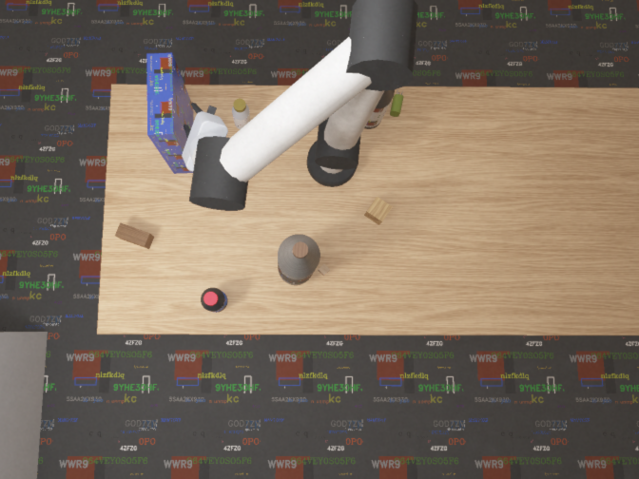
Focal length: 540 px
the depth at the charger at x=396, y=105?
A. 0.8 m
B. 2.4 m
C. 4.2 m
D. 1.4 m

D. 1.4 m

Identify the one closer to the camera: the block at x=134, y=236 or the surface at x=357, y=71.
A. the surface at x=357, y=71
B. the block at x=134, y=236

A. the surface at x=357, y=71

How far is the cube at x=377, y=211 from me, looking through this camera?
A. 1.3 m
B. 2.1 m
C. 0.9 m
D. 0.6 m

A. 1.3 m

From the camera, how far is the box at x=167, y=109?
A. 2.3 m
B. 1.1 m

B. 1.1 m

